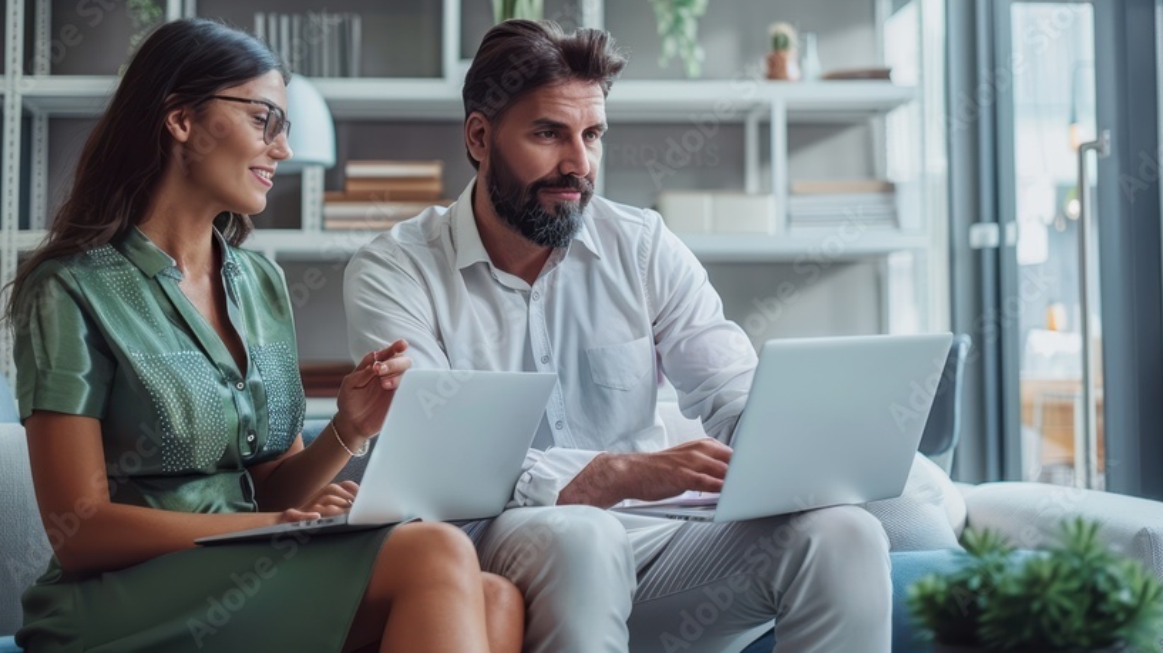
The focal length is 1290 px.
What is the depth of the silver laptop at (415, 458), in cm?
135.9
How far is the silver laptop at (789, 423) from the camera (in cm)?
146.0
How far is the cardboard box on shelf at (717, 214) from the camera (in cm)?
350.6
